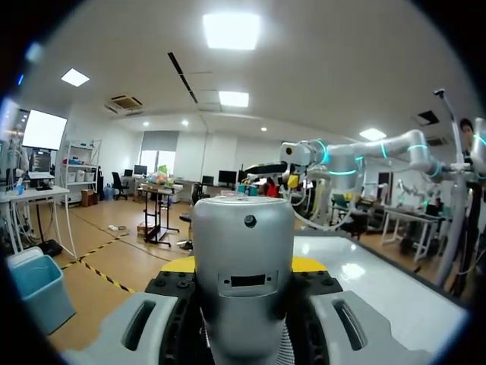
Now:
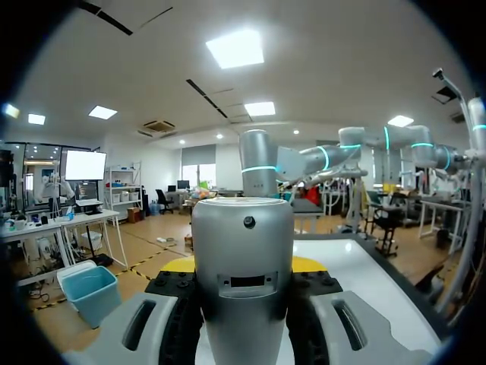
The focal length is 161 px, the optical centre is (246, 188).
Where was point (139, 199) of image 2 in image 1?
[94, 181]
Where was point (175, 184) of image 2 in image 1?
[132, 168]
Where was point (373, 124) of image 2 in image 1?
[342, 132]
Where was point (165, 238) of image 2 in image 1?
[117, 226]
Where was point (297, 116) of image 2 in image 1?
[269, 113]
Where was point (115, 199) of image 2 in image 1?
[70, 178]
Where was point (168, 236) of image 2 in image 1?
[120, 224]
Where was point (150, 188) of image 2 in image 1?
[107, 170]
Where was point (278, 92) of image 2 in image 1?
[258, 85]
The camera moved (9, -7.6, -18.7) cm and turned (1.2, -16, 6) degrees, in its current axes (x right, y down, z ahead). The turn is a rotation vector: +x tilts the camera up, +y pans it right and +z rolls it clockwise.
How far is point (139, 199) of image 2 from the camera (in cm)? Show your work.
Same point in image 1: (94, 181)
Lens distortion: too large to triangulate
Depth by eye ≈ 402.3 cm
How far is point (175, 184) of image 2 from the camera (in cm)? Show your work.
Same point in image 1: (132, 168)
Lens distortion: too large to triangulate
Depth by eye ≈ 565.4 cm
